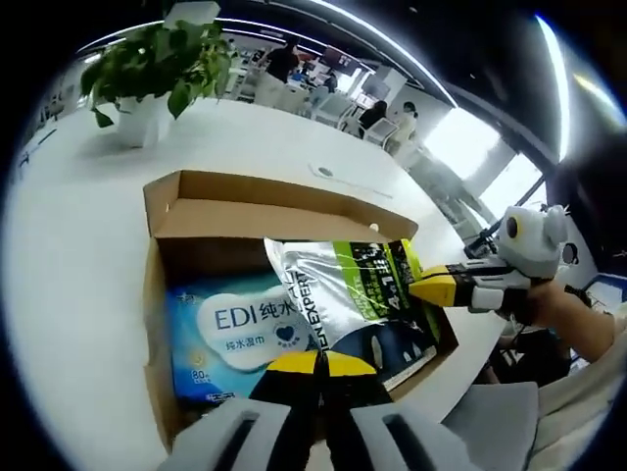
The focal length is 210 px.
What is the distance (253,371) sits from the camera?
14.2 centimetres

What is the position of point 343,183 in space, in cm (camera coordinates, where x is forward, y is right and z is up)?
(51.7, 5.2, 18.9)

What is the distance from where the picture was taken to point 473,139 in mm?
3213

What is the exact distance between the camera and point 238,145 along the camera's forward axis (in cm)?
41.9

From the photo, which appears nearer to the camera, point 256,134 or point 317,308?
point 317,308

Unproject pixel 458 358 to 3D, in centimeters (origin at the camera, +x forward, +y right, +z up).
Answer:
(31.3, 27.0, -20.4)

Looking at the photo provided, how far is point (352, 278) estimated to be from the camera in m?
0.163

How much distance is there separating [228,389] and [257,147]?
0.502 meters

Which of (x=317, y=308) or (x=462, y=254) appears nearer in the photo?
(x=317, y=308)

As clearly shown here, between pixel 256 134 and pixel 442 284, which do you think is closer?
pixel 442 284

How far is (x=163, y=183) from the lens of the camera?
138 mm

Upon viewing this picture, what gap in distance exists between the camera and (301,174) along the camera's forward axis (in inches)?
17.78

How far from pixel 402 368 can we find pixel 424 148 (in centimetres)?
529.2

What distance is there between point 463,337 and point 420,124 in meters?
5.601

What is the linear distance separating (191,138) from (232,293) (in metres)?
0.432

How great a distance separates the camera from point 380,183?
0.661m

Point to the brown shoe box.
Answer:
[294, 211]

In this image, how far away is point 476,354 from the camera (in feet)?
1.147
